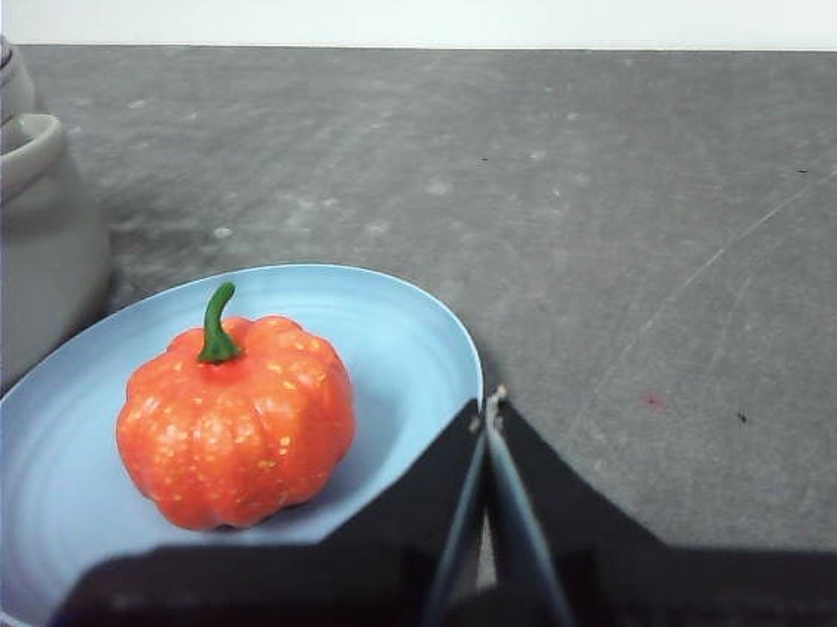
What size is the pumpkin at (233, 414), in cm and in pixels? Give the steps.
Actual span: about 7.7 cm
Edge pixels: (194, 329), (278, 509)
Span in the image = sqrt((278 - 194)^2 + (509 - 329)^2) = 199 px
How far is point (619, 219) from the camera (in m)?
0.423
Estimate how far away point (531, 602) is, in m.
0.078
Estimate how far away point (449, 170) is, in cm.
49.8
